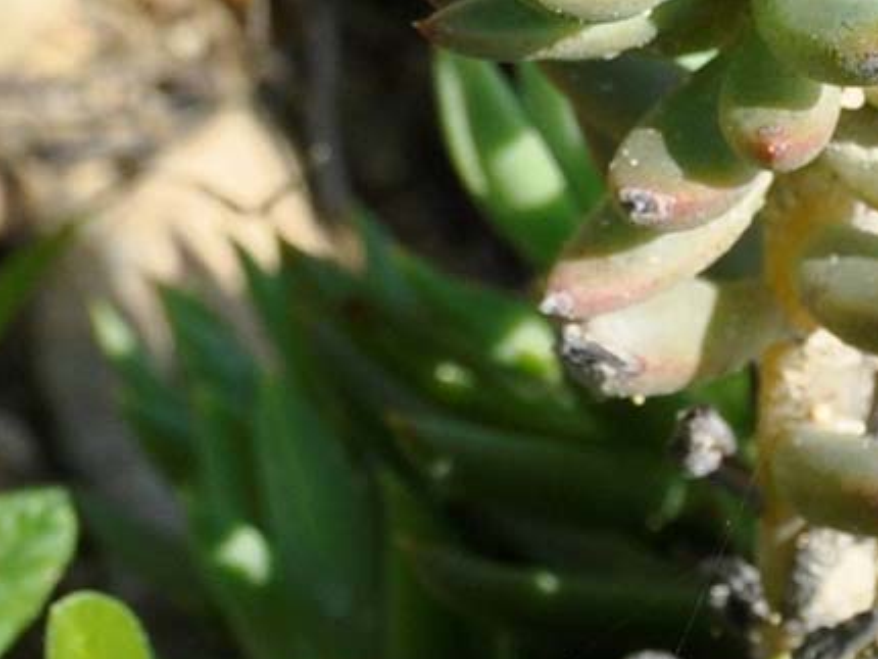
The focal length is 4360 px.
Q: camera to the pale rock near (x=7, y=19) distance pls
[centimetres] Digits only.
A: 45.8
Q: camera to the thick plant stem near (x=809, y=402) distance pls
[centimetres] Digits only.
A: 32.0
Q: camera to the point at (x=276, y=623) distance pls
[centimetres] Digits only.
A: 34.8
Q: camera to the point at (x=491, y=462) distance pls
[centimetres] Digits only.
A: 34.3
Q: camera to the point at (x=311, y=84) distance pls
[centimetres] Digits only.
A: 45.9
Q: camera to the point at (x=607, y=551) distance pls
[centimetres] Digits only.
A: 34.8
